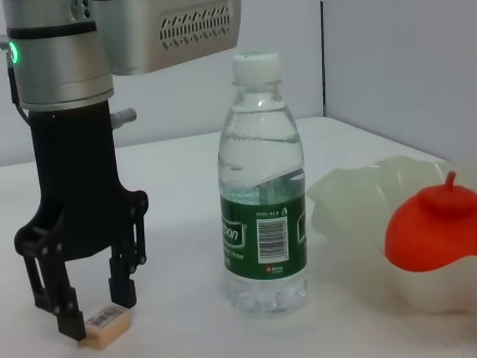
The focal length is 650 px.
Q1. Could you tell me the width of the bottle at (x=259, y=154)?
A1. about 2.3 inches

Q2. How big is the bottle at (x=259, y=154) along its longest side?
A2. about 7.0 inches

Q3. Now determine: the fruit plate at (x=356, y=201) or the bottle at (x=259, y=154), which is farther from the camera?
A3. the fruit plate

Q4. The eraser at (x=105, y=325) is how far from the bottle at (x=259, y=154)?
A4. about 5.9 inches

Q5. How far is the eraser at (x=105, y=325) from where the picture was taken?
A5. about 17.0 inches

